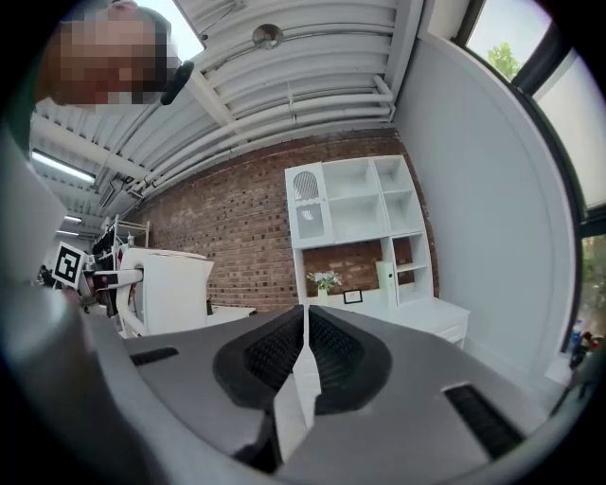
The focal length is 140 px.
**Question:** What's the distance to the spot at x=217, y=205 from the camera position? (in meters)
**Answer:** ~1.641 m

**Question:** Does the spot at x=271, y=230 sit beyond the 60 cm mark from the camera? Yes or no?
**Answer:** Yes

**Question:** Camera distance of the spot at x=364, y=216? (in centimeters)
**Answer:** ~124.7 cm

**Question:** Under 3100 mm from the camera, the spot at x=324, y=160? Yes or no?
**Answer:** Yes

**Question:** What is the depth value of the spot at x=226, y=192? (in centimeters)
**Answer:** ~164.3 cm

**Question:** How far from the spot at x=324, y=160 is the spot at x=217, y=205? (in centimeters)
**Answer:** ~141.5 cm

